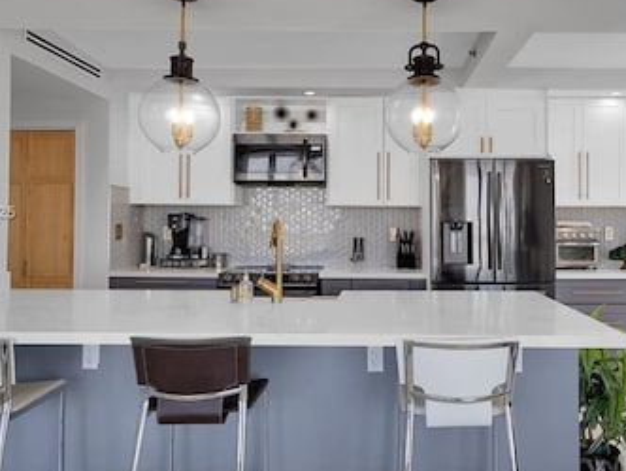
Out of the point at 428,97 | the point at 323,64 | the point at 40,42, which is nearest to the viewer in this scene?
the point at 428,97

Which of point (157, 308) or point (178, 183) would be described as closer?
point (157, 308)

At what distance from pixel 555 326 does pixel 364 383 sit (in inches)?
33.7

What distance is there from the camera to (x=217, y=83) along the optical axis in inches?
212

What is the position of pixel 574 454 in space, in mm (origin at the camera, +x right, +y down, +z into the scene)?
(1110, 930, 2743)

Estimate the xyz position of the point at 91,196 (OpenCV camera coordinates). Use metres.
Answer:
(-1.70, -0.31, 5.34)

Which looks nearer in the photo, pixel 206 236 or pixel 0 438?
pixel 0 438

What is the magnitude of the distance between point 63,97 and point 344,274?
8.15ft

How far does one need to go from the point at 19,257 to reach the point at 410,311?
3.82m

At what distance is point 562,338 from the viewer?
222cm

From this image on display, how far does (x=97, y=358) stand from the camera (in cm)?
289

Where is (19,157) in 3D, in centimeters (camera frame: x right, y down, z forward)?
(-228, -62, 545)

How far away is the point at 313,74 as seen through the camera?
5250mm

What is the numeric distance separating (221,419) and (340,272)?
3062 millimetres

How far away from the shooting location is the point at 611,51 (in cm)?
431

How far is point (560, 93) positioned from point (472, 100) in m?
0.73

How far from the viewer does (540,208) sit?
4853mm

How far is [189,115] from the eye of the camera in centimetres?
271

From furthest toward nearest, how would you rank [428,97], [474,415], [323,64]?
1. [323,64]
2. [428,97]
3. [474,415]

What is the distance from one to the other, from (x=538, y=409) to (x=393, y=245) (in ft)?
10.2

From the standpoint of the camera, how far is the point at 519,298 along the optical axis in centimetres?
321

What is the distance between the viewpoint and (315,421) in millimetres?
2854

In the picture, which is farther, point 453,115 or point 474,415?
point 453,115
